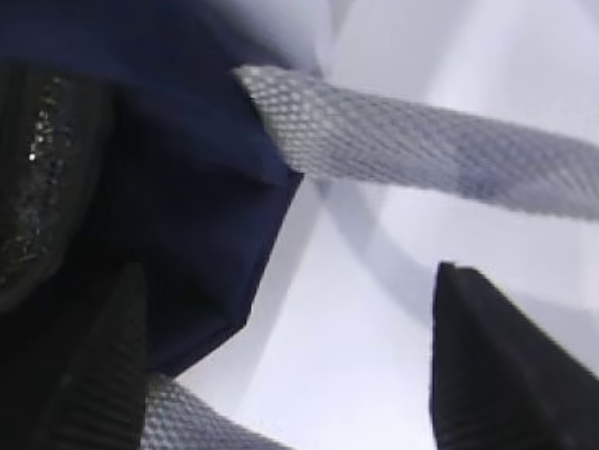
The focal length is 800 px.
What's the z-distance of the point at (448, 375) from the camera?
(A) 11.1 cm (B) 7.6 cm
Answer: A
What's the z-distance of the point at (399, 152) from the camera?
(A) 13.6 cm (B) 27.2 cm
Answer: A
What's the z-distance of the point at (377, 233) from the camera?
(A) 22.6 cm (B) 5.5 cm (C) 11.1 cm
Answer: A
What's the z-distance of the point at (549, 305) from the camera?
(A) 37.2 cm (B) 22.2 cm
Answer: B
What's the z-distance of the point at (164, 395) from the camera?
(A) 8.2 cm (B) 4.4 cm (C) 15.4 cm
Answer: C
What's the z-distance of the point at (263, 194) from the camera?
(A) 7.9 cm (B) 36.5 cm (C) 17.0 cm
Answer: C
